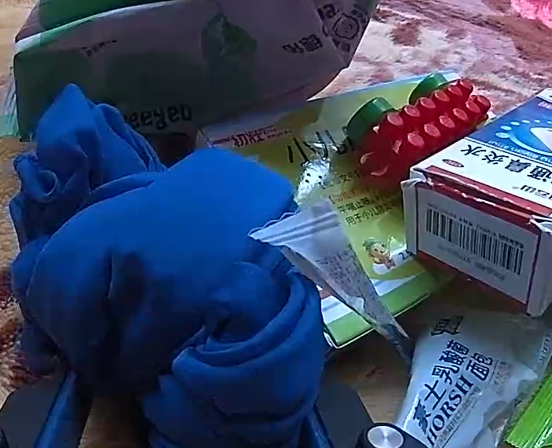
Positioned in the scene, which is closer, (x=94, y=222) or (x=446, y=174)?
(x=94, y=222)

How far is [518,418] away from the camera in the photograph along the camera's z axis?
0.397ft

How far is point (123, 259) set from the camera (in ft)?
0.268

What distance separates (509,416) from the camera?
119 millimetres

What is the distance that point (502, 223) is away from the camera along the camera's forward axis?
0.115 m

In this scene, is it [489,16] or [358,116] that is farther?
[489,16]

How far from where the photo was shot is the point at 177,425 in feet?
0.275

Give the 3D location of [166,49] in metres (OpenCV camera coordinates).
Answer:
(-0.034, -0.057, 0.147)

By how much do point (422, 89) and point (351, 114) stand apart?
0.034m

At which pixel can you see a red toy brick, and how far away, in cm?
(425, 122), 16.2 cm

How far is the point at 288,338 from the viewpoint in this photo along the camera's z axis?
80mm

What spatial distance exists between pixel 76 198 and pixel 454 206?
3.80 inches

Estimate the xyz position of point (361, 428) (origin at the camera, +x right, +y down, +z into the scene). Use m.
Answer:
(0.017, 0.038, 0.084)

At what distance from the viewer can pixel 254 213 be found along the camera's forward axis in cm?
9.1

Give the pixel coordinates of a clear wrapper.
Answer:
(465, 389)

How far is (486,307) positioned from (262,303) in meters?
0.091

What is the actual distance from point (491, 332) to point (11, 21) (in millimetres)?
277

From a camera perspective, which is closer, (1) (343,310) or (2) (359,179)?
(1) (343,310)

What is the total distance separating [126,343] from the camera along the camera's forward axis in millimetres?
85
